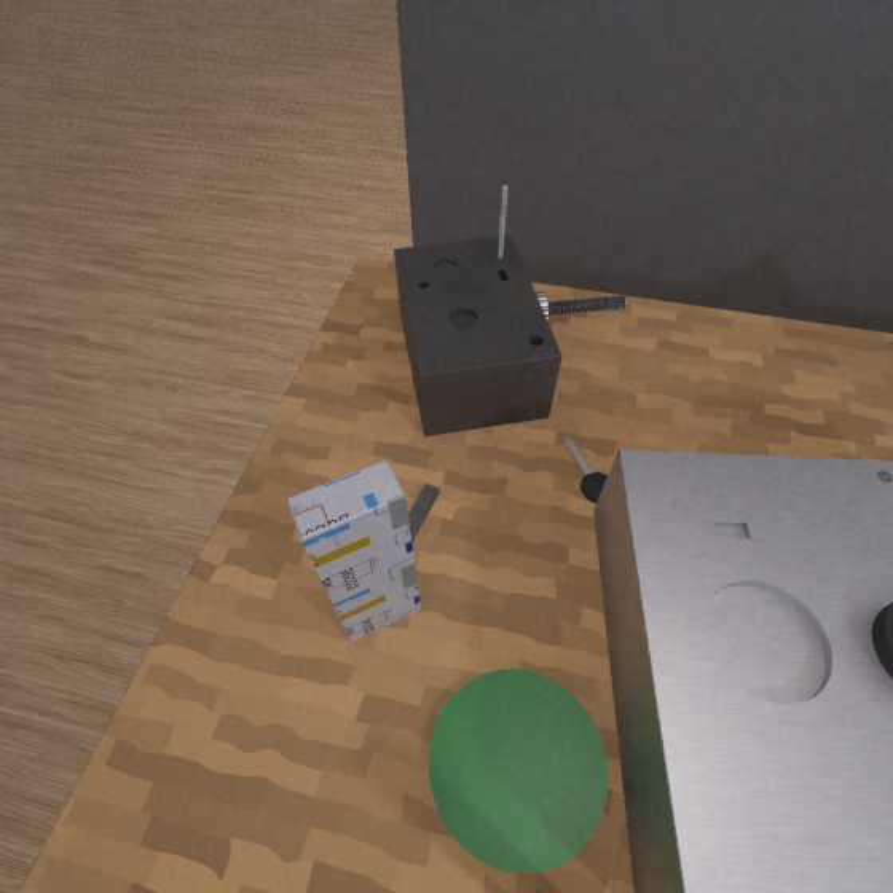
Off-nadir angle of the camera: 36 deg
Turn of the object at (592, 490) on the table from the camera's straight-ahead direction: 29 deg
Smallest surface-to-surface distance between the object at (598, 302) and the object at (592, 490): 110 millimetres
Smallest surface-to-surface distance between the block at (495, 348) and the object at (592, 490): 23 millimetres
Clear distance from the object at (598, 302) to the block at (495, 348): 14 millimetres
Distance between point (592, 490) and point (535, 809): 188 millimetres
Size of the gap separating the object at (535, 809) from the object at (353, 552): 49 millimetres
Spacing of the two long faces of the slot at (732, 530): 9 millimetres
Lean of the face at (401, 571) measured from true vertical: 0 deg
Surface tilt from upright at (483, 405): 0 deg
